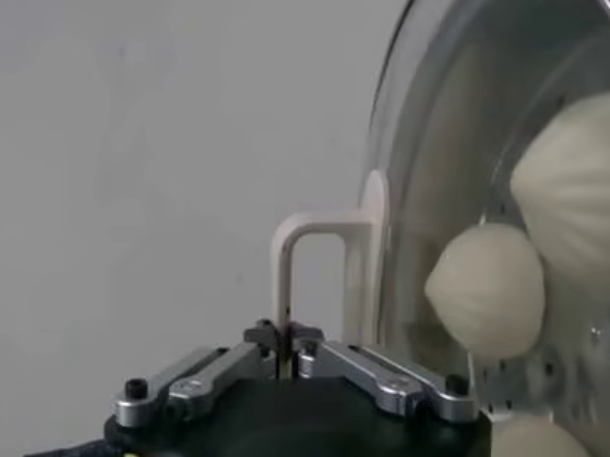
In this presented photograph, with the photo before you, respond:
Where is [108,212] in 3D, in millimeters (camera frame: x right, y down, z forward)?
(-210, -17, 496)

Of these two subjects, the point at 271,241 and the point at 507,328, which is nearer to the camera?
the point at 507,328

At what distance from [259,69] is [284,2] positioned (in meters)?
0.067

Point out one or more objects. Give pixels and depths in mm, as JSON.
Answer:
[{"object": "handle", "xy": [318, 262], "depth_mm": 524}]

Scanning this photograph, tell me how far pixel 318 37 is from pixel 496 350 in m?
0.329

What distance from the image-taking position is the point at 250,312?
1.743 feet

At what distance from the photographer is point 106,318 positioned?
1.715 ft

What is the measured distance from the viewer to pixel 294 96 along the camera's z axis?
48.1 centimetres

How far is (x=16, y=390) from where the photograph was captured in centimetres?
53.5

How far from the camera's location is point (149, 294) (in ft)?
1.704

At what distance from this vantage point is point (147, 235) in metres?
0.504

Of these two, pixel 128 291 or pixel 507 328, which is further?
pixel 128 291

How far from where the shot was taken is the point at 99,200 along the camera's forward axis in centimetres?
49.2

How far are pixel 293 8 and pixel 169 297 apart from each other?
12.77 inches

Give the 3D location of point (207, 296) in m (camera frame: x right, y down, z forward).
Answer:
(-0.107, 0.074, 0.524)

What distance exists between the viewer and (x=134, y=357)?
0.535 metres

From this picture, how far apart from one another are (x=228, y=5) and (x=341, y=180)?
205 millimetres

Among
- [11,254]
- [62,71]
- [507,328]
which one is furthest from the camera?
[11,254]
